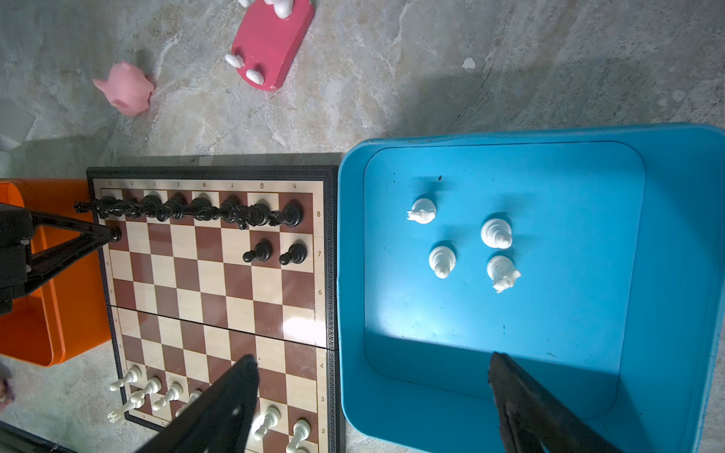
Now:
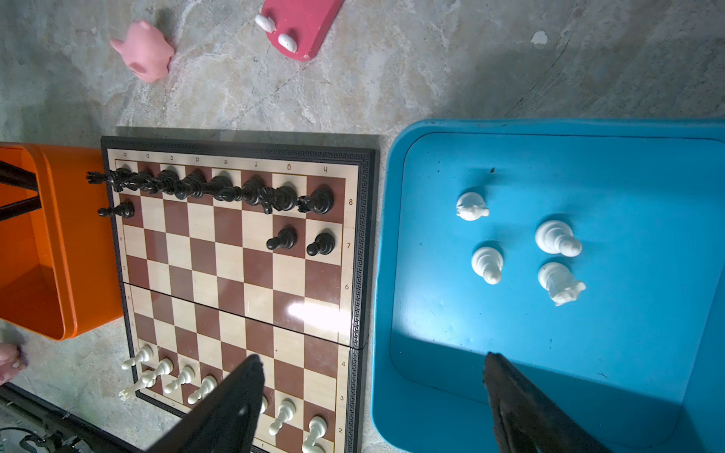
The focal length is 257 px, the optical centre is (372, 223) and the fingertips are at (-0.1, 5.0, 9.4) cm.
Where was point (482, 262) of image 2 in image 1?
[436, 260]
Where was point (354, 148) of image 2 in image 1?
[320, 165]
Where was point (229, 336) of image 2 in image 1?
[214, 349]
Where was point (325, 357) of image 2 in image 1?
[305, 361]
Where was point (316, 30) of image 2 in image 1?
[280, 64]
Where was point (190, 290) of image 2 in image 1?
[175, 307]
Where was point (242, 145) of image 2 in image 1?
[219, 168]
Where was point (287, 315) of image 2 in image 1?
[268, 324]
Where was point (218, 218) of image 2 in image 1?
[199, 237]
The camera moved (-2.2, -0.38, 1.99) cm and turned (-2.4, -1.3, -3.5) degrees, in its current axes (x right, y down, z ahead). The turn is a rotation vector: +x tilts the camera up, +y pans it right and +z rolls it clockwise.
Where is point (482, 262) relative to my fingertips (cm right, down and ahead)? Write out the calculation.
Same point in image 1: (436, 260)
Lens distortion: small
Without the rotation = (436, 260) rotated by (2.4, 1.3, 3.5) degrees = (440, 253)
Shift in x = 440 - 482 = -42 px
Pixels from centre = 440 - 372 = 68 px
Depth = (focal length * move right - pixels from centre * move ahead) / shift = (257 * (-2.2) - 68 * 1.99) / (-42) = (-565.4 - 135.32) / (-42) = -700.72 / (-42) = 16.7 cm
Right of the camera = (x - centre x) * depth / focal length = (482 - 372) * 16.7 / 257 = 7.1 cm
Down from the camera = (y - centre y) * depth / focal length = (262 - 223) * 16.7 / 257 = 2.5 cm
Offset = (right, down, depth) - fingertips = (7.1, 2.5, 16.7) - (-0.1, 5.0, 9.4) = (7.2, -2.5, 7.3) cm
Is that point where the fingertips would close? no
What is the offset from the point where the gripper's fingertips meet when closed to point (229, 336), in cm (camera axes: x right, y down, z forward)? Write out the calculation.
Same point in image 1: (214, 349)
Lens distortion: small, but non-square pixels can throw off triangulation
Estimated depth ~ 24.4 cm
Right of the camera ~ -13.7 cm
Down from the camera ~ 10.2 cm
Offset = (right, down, depth) - fingertips = (-13.7, 10.2, 24.4) - (-0.1, 5.0, 9.4) = (-13.6, 5.2, 15.0) cm
Is that point where the fingertips would close? no
